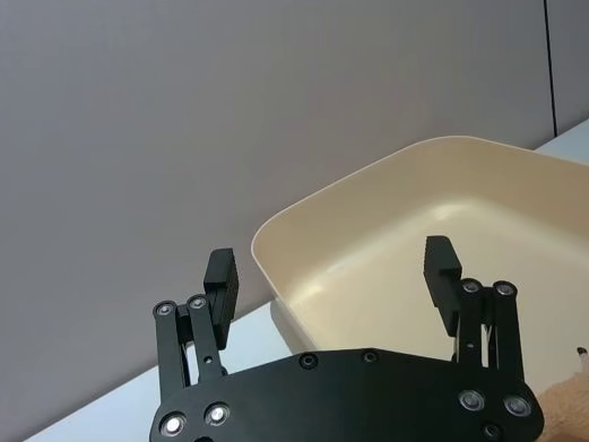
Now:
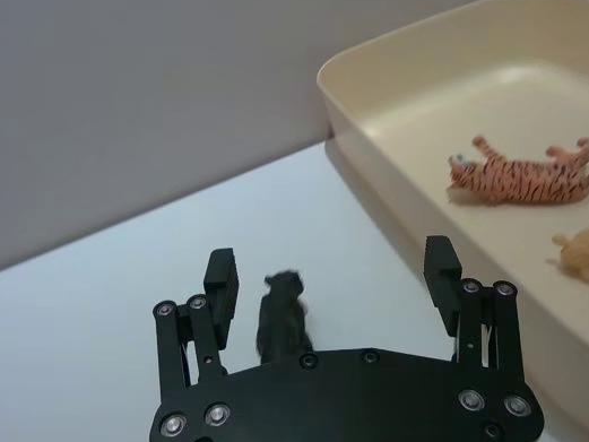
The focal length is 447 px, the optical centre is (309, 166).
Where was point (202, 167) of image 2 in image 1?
[141, 347]
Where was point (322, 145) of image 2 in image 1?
[268, 305]
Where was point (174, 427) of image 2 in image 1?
on the gripper
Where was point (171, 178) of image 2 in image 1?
[106, 363]
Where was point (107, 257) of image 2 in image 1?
out of view
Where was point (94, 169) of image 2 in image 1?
[16, 368]
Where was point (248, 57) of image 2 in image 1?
[181, 230]
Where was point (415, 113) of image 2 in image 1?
[357, 262]
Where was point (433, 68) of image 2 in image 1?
[369, 215]
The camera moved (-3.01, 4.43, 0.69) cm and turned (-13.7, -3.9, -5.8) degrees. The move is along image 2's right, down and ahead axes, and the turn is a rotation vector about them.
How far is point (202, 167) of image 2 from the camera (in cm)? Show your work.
In image 1: (141, 347)
Lens distortion: small
Without the rotation = (141, 347) rotated by (13.7, 3.9, 5.8) degrees = (173, 214)
Disparity in y = 214 - 167 = 47 px
Pixels from centre = 214 - 166 = 48 px
Depth = (focal length * move down - pixels from centre * move ahead) / disparity = (447 * 4.43 - 48 * 0.69) / 47 = (1980.21 - 33.12) / 47 = 1947.09 / 47 = 41.4 cm
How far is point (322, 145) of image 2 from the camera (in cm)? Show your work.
In image 1: (268, 305)
Lens distortion: small
Without the rotation = (268, 305) rotated by (13.7, 3.9, 5.8) degrees = (292, 191)
Disparity in y = 191 - 145 = 46 px
Pixels from centre = 191 - 166 = 25 px
Depth = (focal length * move down - pixels from centre * move ahead) / disparity = (447 * 4.43 - 25 * 0.69) / 46 = (1980.21 - 17.25) / 46 = 1962.96 / 46 = 42.7 cm
